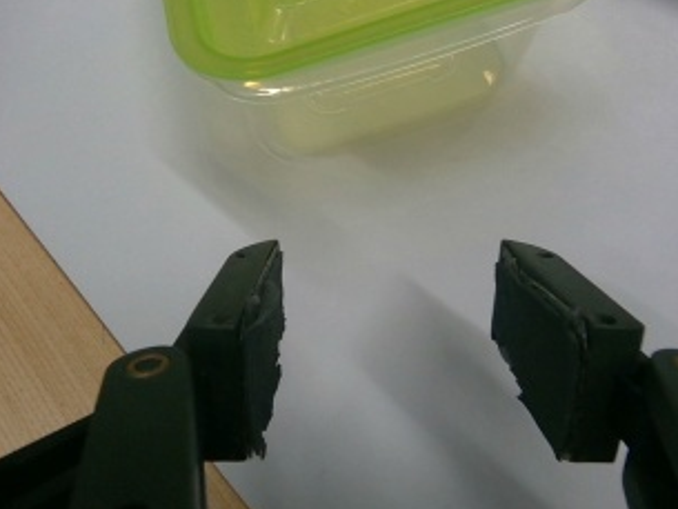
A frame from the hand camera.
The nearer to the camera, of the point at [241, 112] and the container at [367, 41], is the container at [367, 41].
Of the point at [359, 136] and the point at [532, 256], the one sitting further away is the point at [359, 136].
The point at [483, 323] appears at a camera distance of 13.2 centimetres.
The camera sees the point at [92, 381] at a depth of 16.0 centimetres.
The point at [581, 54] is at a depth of 16.2 centimetres.
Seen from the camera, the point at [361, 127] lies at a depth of 16.3 centimetres.
